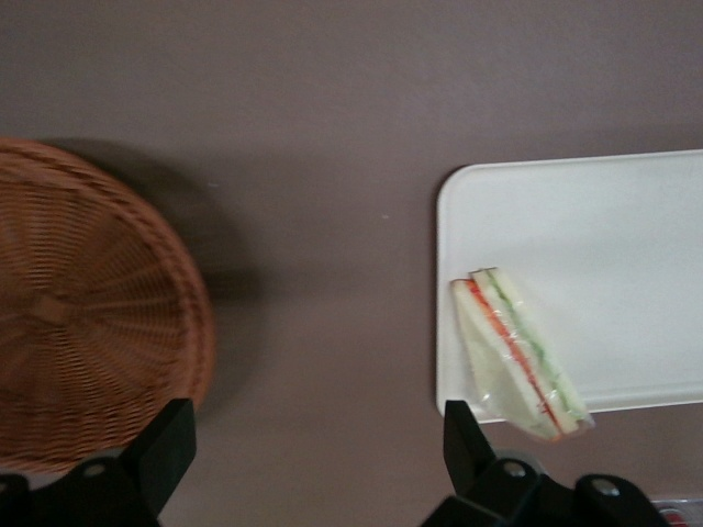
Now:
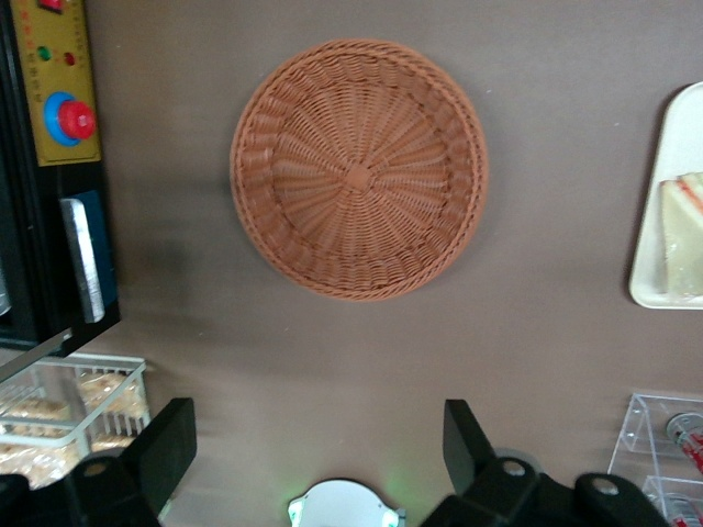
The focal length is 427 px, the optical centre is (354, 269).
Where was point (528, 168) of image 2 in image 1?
[287, 277]
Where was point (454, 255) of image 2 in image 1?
hidden
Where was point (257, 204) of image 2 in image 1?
out of view
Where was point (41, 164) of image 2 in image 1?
out of view
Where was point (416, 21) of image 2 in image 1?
[85, 97]
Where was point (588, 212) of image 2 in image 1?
[373, 322]
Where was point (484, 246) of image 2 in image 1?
[254, 373]
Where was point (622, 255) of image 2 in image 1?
[423, 366]
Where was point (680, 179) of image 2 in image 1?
[471, 277]
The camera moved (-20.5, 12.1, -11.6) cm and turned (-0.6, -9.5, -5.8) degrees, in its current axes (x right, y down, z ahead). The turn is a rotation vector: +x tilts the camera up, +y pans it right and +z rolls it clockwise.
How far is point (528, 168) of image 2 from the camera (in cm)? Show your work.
Same point in image 1: (287, 277)
Lens distortion: small
Without the rotation = (287, 277) rotated by (0.6, 9.5, 5.8) degrees = (358, 269)
Disparity in x = 358 - 528 = -170 px
Pixels from centre = 358 - 354 = 4 px
Depth = (focal length * move right - pixels from centre * move ahead) / disparity = (427 * (-20.5) - 4 * (-11.6)) / (-170) = (-8753.5 - (-46.4)) / (-170) = -8707.1 / (-170) = 51.2 cm
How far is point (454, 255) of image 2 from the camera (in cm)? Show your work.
Same point in image 1: hidden, so can't triangulate
Depth by eye: about 49.1 cm
